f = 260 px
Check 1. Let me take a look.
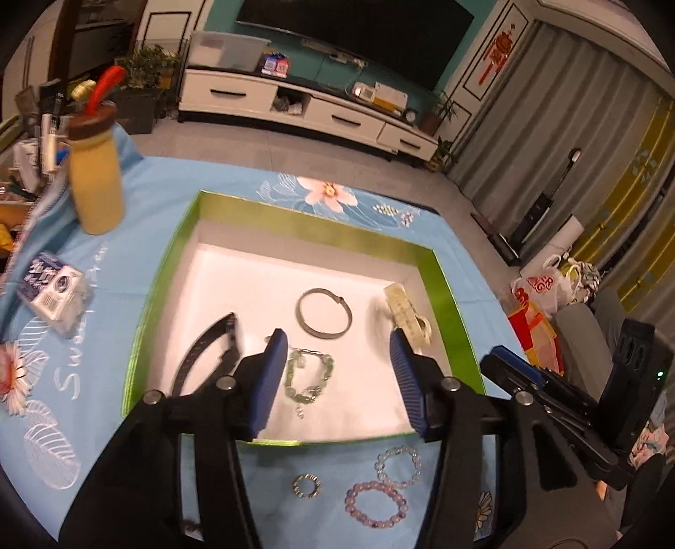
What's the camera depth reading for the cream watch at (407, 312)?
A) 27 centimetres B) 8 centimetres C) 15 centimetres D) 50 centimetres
A) 27 centimetres

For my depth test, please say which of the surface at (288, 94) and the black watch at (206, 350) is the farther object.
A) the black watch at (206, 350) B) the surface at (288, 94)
B) the surface at (288, 94)

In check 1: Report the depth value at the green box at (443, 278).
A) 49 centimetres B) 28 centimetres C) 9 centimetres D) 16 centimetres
B) 28 centimetres

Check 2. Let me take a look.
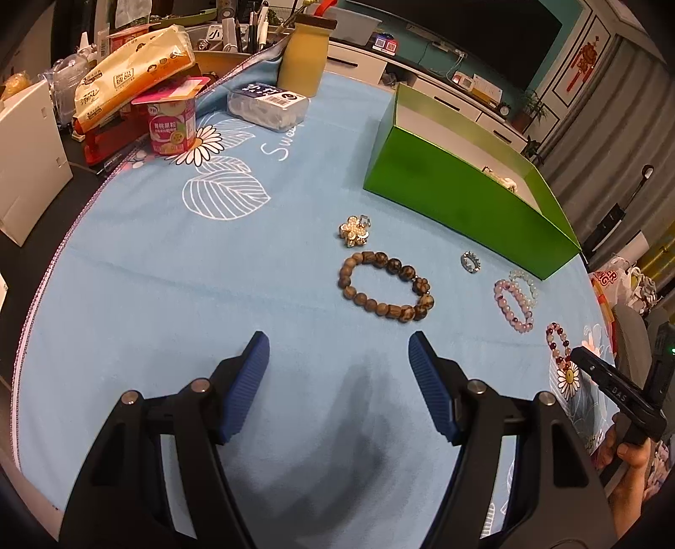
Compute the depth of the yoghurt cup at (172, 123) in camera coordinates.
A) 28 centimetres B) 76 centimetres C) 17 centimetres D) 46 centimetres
C) 17 centimetres

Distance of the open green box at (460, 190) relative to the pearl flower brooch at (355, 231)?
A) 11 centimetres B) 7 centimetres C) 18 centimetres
A) 11 centimetres

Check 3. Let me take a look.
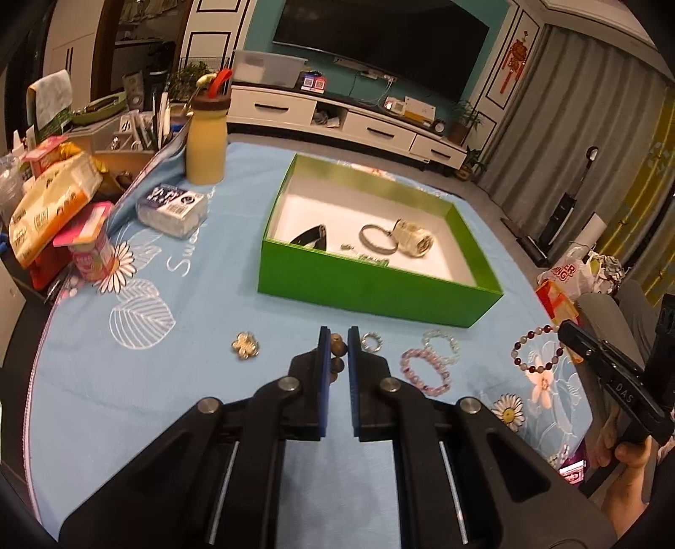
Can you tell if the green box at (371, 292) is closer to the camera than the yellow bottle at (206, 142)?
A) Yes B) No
A) Yes

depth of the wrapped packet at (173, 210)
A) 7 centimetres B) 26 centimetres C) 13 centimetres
B) 26 centimetres

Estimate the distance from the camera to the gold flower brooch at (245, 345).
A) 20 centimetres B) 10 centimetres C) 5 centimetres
A) 20 centimetres

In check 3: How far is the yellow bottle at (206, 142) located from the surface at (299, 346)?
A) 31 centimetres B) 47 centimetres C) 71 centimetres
A) 31 centimetres

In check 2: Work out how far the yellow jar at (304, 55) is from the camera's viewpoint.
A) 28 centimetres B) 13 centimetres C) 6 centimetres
A) 28 centimetres

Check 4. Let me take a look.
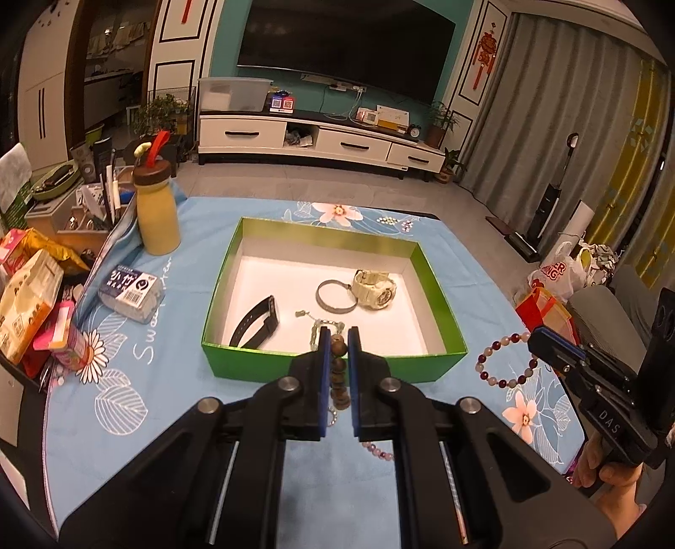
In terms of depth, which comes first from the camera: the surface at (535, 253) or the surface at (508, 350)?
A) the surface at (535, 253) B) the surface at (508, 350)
B) the surface at (508, 350)

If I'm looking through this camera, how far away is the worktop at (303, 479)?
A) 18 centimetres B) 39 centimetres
A) 18 centimetres

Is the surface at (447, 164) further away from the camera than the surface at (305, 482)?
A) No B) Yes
B) Yes

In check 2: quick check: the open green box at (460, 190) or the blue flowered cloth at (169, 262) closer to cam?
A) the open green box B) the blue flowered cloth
B) the blue flowered cloth

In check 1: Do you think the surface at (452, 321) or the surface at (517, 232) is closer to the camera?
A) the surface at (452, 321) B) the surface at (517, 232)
A) the surface at (452, 321)

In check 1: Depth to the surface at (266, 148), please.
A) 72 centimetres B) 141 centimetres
B) 141 centimetres

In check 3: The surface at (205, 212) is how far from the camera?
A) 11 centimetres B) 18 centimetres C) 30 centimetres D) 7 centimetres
C) 30 centimetres

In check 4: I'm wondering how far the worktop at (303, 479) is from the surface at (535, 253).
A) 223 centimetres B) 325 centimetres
A) 223 centimetres

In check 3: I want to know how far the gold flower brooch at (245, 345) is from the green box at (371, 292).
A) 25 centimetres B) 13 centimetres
B) 13 centimetres

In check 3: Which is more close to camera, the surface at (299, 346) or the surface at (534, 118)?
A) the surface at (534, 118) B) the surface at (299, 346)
B) the surface at (299, 346)

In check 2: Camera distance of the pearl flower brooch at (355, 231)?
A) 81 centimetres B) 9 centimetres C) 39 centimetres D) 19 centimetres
D) 19 centimetres

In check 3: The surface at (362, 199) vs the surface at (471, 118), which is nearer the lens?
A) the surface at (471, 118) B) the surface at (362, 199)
B) the surface at (362, 199)

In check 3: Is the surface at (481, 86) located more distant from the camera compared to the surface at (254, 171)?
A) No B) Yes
B) Yes

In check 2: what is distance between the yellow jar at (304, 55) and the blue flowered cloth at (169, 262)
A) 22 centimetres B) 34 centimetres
B) 34 centimetres

